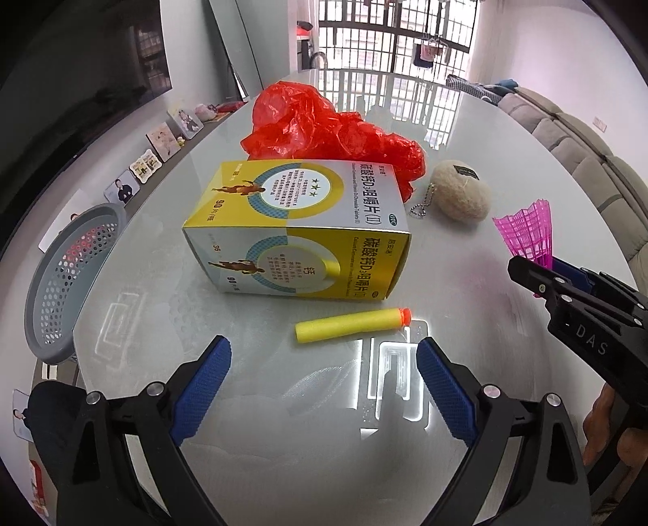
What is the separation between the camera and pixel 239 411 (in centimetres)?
12.2

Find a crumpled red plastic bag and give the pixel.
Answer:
(324, 126)

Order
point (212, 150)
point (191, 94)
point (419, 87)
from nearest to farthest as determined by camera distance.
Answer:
point (212, 150) < point (419, 87) < point (191, 94)

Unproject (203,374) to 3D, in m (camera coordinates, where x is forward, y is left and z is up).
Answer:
(0.081, 0.046, -0.039)

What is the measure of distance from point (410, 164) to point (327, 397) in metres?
0.155

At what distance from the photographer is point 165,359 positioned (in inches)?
5.36

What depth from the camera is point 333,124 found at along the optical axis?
0.159 m

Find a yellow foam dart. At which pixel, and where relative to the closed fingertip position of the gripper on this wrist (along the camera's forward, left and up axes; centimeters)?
(350,325), offset (1.4, -1.6, 0.3)

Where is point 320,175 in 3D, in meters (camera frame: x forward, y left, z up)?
(0.140, 0.002, 0.056)

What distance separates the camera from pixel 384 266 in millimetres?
136

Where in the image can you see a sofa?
(587,162)

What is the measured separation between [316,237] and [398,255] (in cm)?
4.5

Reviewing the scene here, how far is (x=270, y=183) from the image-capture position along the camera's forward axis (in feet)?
0.444

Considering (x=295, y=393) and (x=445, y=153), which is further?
(x=445, y=153)

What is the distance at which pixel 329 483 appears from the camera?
0.098 m

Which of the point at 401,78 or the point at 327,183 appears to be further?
the point at 401,78

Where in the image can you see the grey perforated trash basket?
(61, 283)

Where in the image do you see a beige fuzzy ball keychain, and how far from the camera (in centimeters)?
[460,196], 18.9 centimeters

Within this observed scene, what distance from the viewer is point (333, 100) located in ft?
1.432

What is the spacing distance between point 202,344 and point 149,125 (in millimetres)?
1384

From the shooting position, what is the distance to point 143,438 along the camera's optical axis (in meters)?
0.042

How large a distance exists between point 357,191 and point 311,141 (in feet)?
0.198
